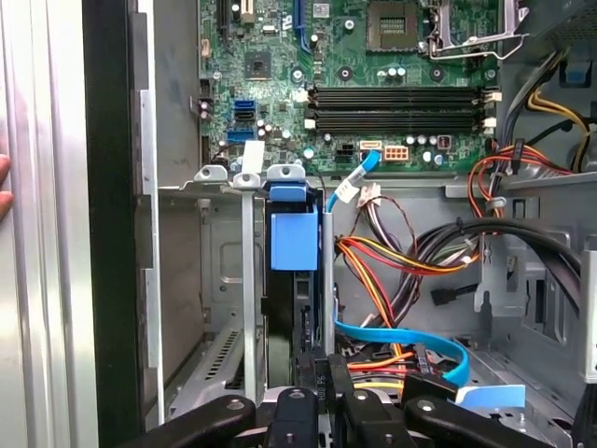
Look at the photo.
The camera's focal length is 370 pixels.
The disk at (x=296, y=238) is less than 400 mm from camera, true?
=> Yes
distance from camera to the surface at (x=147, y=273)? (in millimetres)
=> Roughly 159 mm
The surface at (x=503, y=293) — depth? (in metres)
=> Roughly 0.266 m
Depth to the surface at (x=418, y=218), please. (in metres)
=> Roughly 0.316 m
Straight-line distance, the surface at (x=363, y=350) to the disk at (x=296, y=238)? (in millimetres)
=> Roughly 122 mm
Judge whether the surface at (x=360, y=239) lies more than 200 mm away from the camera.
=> Yes
